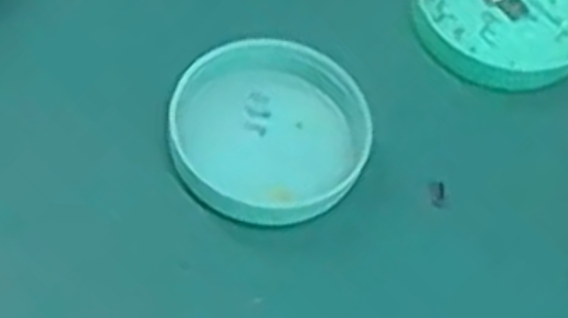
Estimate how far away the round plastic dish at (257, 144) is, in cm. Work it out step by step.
Endpoints: (165, 132), (373, 132)
Real size: about 6.8 cm
Apparent size = 373 - 165 = 208 px
Focal length: about 1100 px
Depth = focal length * real size / apparent size = 1100 * 6.8 / 208 = 36.0 cm
